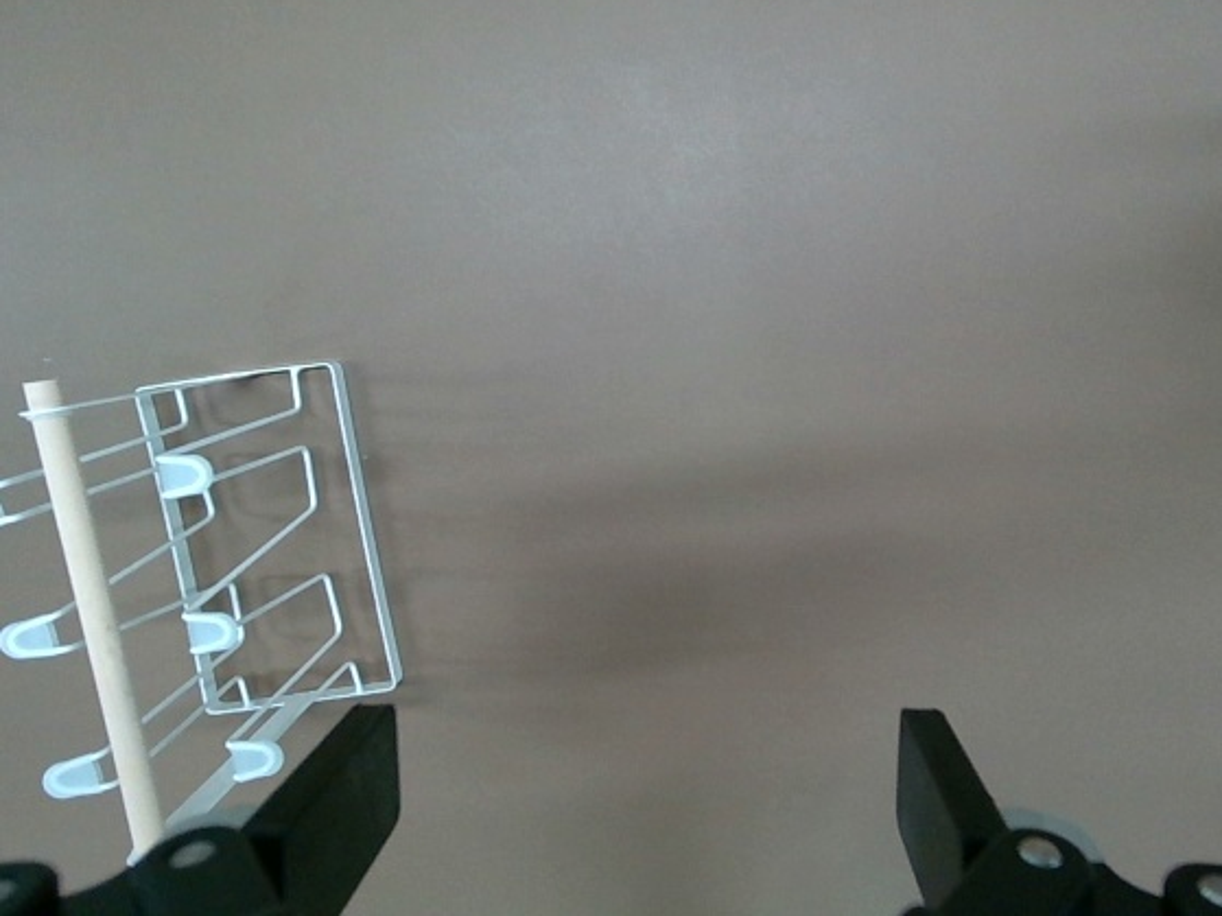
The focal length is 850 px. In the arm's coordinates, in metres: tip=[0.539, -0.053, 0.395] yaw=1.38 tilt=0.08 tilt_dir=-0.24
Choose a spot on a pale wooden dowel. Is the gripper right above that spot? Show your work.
Pale wooden dowel: pixel (60, 462)
Spot straight below the gripper: (693, 393)
Offset right in the picture ≈ -0.267 m
Offset up in the picture ≈ 0.010 m (measured parallel to the ground, though from here the point appears below the landing spot)
Picture right, in the arm's axes = (cos(yaw), sin(yaw)) = (cos(1.38), sin(1.38)) = (0.190, 0.982)
Picture up, in the arm's axes = (-sin(yaw), cos(yaw)) = (-0.982, 0.190)
Move = offset right × picture right + offset up × picture up = -0.267 × (0.190, 0.982) + 0.010 × (-0.982, 0.190) = (-0.061, -0.260) m
Target = tip + move = (0.539, -0.053) + (-0.061, -0.260) = (0.478, -0.313) m
Distance to move = √((-0.061)² + (-0.260)²) = 0.267 m
Lined up (within 0.02 m)? 0.267 ≥ 0.02, so no
